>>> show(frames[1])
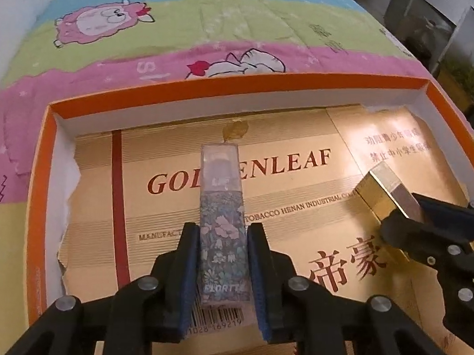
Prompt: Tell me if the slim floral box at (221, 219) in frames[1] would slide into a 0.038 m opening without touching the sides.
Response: Yes

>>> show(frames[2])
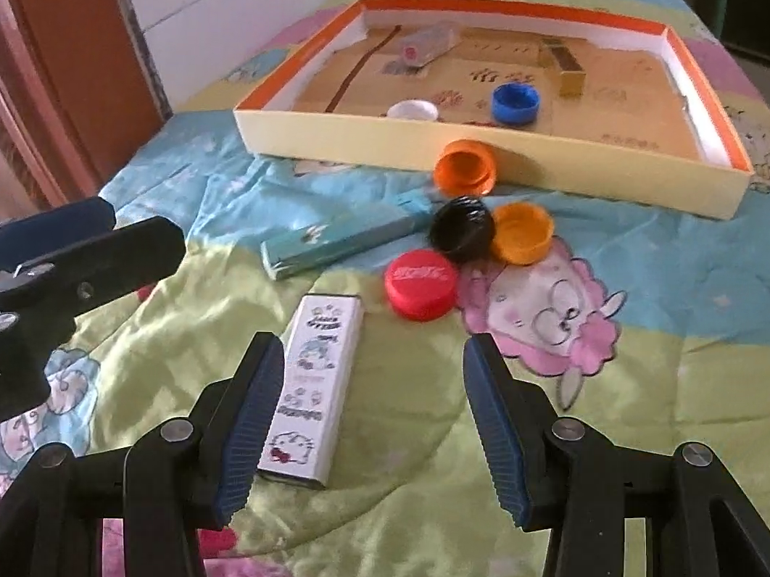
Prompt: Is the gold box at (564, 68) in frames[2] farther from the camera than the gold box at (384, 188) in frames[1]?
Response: Yes

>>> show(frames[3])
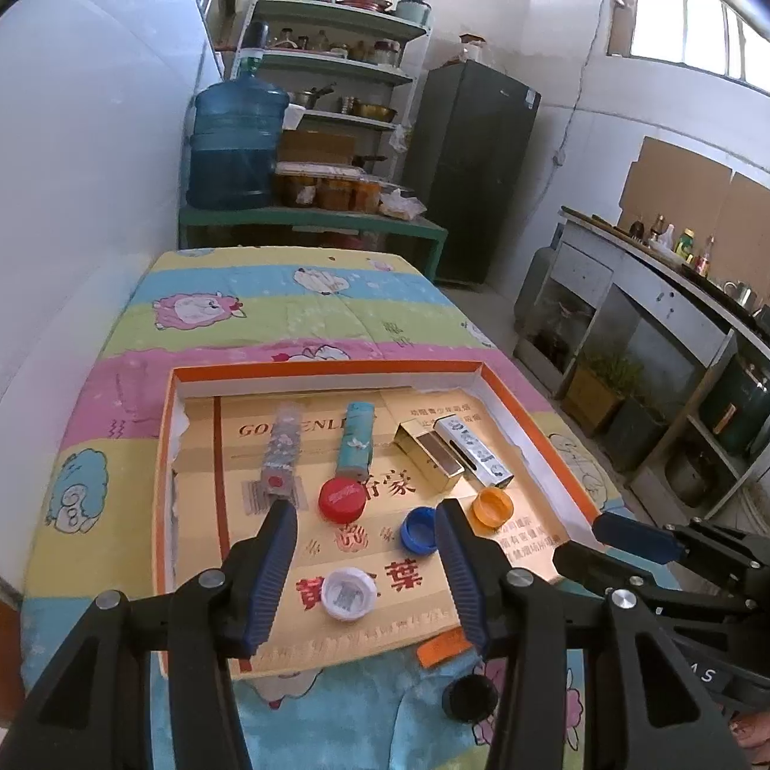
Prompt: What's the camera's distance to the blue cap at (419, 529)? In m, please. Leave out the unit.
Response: 0.228

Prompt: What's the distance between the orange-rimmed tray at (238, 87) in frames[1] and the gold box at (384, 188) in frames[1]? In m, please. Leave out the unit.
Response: 0.104

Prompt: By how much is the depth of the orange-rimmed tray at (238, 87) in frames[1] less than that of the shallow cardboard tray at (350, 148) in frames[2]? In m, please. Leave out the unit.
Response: 0.087

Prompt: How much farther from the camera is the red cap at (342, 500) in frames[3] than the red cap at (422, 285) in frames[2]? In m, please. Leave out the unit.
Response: 0.045

